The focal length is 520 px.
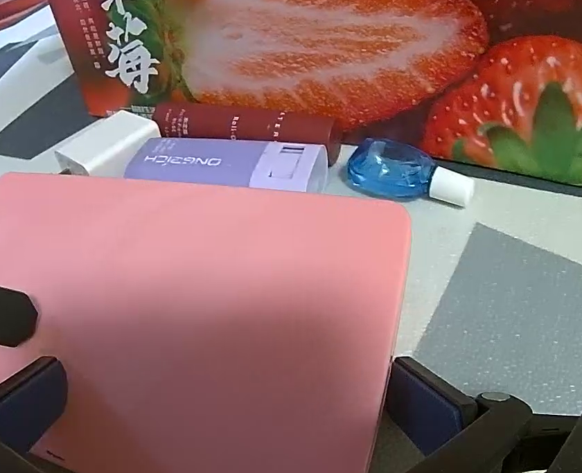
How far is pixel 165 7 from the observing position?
23.7cm

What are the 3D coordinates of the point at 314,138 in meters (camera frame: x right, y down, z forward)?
(0.011, -0.045, 0.234)

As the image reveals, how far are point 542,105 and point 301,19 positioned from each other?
0.368ft

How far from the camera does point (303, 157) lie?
0.215 meters

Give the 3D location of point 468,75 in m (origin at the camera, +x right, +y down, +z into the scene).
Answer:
(0.077, -0.068, 0.205)

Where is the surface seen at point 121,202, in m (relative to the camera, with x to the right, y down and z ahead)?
(-0.056, -0.011, 0.165)

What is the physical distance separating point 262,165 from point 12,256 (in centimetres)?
10.6

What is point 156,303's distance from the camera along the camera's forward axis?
0.460 feet

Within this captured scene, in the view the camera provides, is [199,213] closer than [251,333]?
No

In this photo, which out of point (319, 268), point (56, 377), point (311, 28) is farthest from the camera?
point (311, 28)

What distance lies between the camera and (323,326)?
13.0 centimetres

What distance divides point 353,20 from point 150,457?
0.184 meters

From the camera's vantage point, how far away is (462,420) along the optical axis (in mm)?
93

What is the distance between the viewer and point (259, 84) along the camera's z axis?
0.250 metres

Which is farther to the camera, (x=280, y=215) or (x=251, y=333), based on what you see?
(x=280, y=215)

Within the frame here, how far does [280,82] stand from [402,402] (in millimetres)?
174

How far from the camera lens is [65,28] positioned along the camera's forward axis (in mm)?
270

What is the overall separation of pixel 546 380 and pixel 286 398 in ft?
0.304

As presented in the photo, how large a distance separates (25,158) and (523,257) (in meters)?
0.283

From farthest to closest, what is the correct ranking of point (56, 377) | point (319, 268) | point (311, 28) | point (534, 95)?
point (311, 28) > point (534, 95) > point (319, 268) > point (56, 377)

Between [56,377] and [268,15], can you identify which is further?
[268,15]

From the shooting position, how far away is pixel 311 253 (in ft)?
0.468

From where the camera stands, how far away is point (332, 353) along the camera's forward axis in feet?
0.411
